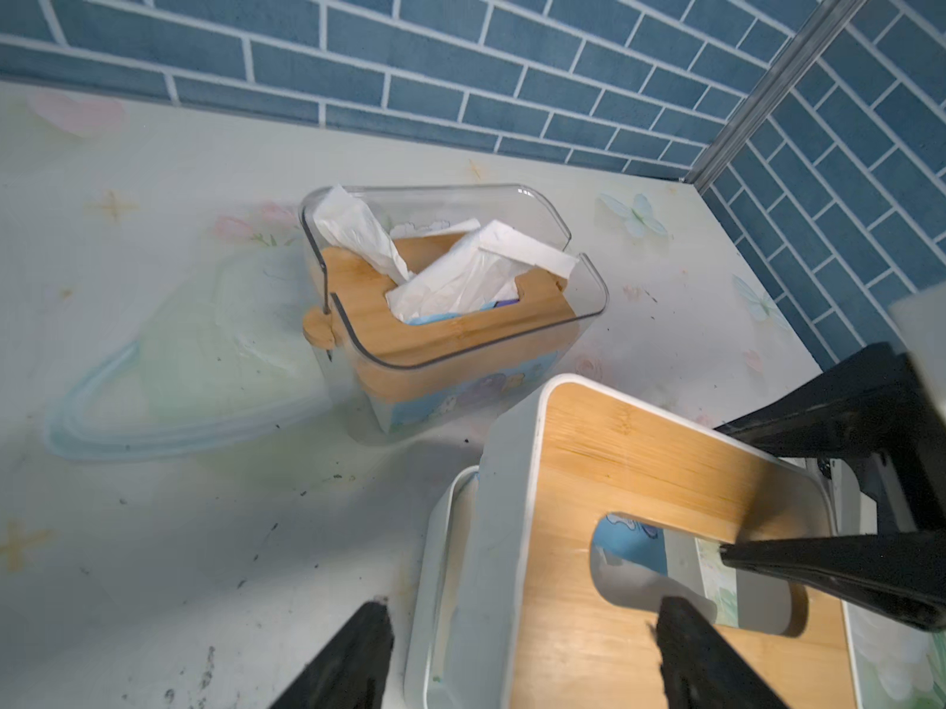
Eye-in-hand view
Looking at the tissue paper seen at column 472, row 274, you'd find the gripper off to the right in this shot.
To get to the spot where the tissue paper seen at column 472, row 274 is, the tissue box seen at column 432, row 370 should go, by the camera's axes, 1.7 cm right, 5.7 cm up and 3.4 cm forward.
